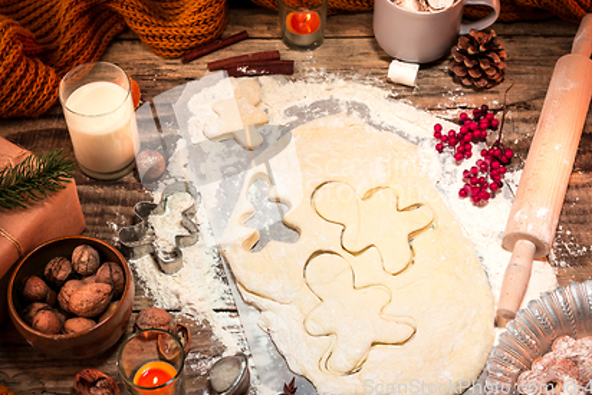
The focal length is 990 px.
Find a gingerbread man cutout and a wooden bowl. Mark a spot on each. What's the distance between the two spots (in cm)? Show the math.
Gingerbread man cutout: at (349, 315), depth ≈ 98.7 cm
Wooden bowl: at (84, 338), depth ≈ 91.3 cm
Difference across the image ≈ 24.8 cm
Depth difference = 98.7 − 91.3 = 7.4 cm
Total distance = √(difference across the image² + depth difference²) = √(24.8² + 7.4²) = 25.9 cm
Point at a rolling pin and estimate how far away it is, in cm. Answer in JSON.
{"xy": [548, 167], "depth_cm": 104.4}
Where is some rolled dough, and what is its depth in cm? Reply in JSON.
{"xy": [364, 267], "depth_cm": 101.6}
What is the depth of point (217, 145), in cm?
111.4
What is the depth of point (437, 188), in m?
1.089
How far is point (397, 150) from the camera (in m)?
1.102
